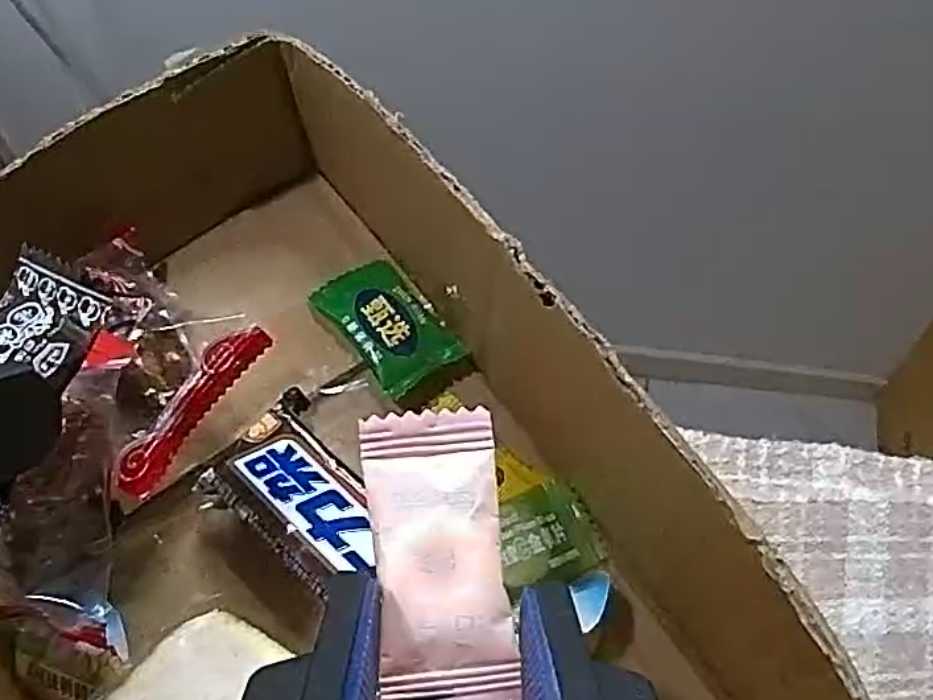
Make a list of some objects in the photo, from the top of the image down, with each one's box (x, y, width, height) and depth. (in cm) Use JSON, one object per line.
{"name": "green snack packet", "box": [310, 260, 158, 143], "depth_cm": 22.0}
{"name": "green snack packet", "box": [499, 478, 107, 114], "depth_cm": 19.1}

